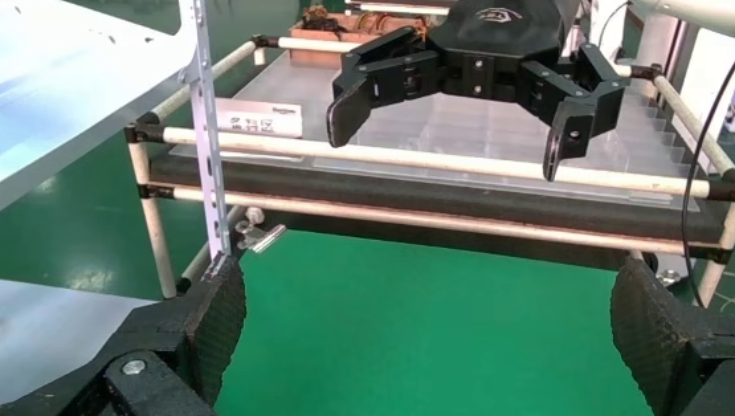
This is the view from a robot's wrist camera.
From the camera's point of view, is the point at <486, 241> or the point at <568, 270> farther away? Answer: the point at <486, 241>
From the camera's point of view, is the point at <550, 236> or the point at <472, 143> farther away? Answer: the point at <472, 143>
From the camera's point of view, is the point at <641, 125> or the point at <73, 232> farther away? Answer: the point at <73, 232>
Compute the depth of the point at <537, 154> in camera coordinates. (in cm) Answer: 112.4 centimeters
